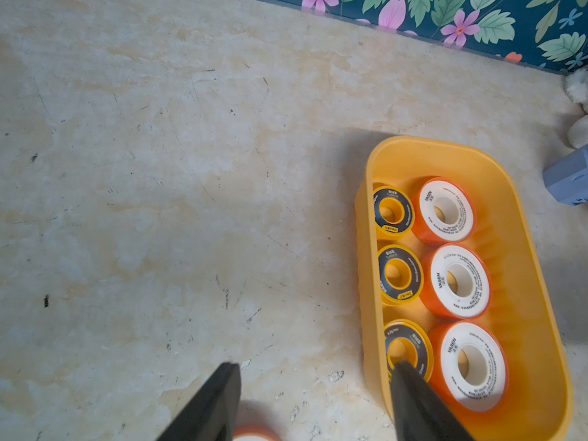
> If the image were displayed upside down on a monitor, which of the orange-rimmed roll at (444, 210) or the white sealing tape roll at (465, 345) would a viewer see further down the screen?
the orange-rimmed roll
> To hold on to the white sealing tape roll at (465, 345) for as long as possible while panning, which way should the camera go, left or right?
right
> If the image were mistakenly rotated a full 360 degrees, which side of centre would the white sealing tape roll at (465, 345) land on, left or right?
right
> Which is nearer to bumping into the top border of the picture: the white sealing tape roll at (465, 345) or the orange-rimmed roll at (444, 210)?
the orange-rimmed roll
